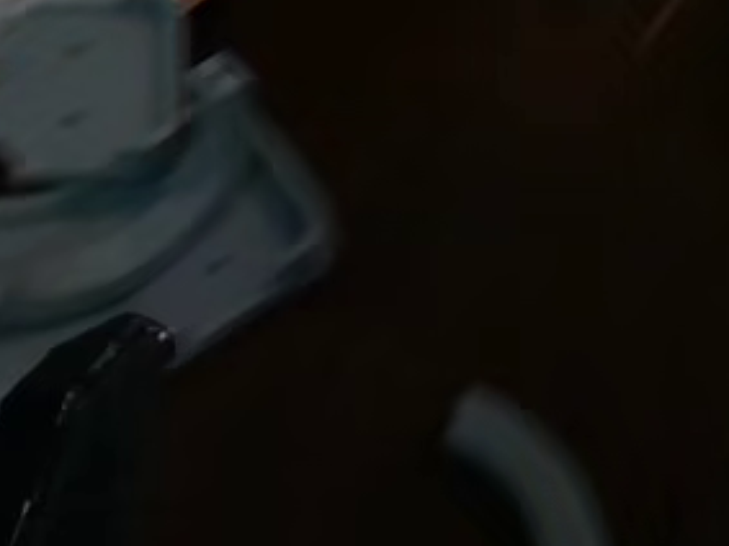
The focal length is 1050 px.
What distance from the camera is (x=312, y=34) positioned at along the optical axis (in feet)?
0.799

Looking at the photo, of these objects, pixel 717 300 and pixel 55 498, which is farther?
pixel 717 300

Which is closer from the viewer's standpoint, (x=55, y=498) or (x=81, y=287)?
(x=55, y=498)

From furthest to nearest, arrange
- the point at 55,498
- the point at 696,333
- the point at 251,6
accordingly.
1. the point at 251,6
2. the point at 696,333
3. the point at 55,498

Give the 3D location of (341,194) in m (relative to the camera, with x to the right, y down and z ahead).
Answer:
(-0.005, -0.017, 0.221)

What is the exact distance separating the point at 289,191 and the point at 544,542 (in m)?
0.086

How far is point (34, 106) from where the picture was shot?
225 mm

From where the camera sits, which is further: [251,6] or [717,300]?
[251,6]

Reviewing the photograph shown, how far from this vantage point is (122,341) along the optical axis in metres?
0.098

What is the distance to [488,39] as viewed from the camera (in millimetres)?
232

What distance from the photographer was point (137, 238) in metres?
0.212

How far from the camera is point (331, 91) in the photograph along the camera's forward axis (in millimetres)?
235

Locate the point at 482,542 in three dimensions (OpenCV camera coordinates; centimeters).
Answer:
(2.0, 4.6, 18.2)

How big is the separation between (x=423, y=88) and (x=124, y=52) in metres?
0.067

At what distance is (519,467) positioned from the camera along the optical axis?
18.1 centimetres

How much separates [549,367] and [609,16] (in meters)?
0.084

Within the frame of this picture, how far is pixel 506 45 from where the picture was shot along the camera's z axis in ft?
0.756

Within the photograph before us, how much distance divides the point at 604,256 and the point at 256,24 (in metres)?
0.103

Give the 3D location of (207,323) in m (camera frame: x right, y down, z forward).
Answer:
(-0.031, 0.010, 0.208)

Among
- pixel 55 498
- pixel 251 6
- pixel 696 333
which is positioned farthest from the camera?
pixel 251 6

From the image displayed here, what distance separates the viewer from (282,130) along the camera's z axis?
232 mm

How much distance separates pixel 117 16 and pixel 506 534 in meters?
0.142
